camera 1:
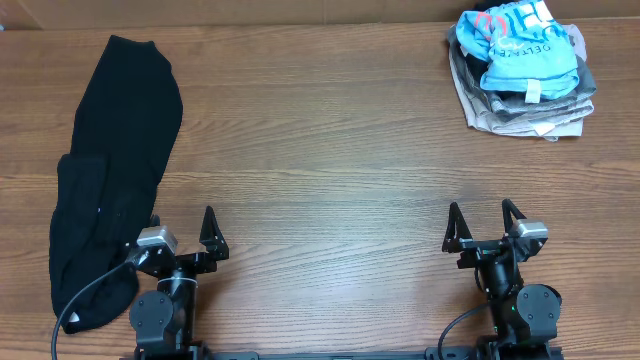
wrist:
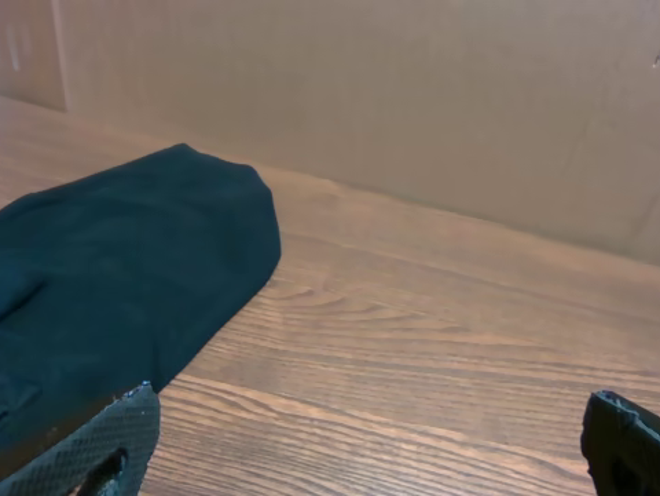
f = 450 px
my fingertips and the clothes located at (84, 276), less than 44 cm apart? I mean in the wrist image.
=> Yes.
